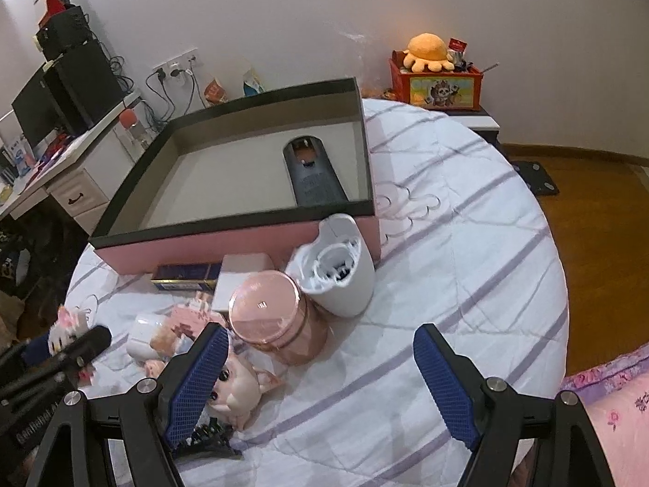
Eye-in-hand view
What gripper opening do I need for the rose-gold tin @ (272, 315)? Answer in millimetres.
Just about 39 mm.
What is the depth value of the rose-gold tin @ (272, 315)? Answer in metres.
That's 0.150 m.
